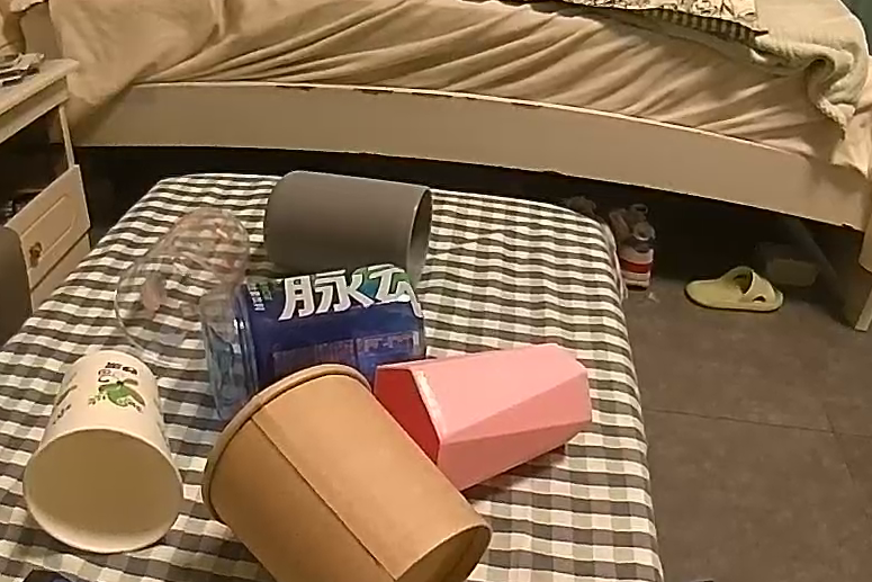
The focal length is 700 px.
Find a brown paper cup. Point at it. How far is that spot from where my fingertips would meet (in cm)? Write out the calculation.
Where the fingertips would meet: pixel (380, 570), depth ≈ 12.9 cm
Brown paper cup: pixel (353, 520), depth ≈ 23.4 cm
Forward = object depth - fingertip depth = 23.4 - 12.9 = 10.5 cm
Right of the fingertips ≈ -0.8 cm
Down from the fingertips ≈ 1.2 cm
Straight-line distance = √(forward² + right² + down²) = √(10.5² + (-0.8)² + 1.2²) = 10.6 cm
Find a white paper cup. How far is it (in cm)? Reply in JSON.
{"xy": [104, 485], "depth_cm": 28.3}
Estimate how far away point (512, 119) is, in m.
1.22
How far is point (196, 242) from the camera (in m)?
0.51
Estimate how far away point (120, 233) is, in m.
0.52
